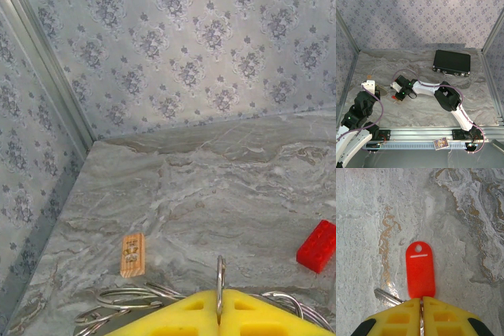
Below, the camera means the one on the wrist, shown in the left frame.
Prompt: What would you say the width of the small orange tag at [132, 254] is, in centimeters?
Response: ~3.2 cm.

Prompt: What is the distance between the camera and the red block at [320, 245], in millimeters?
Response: ~372 mm.

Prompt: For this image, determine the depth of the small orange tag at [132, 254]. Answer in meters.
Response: ~0.416 m.

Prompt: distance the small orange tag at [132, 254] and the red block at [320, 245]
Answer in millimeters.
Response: ~241 mm.

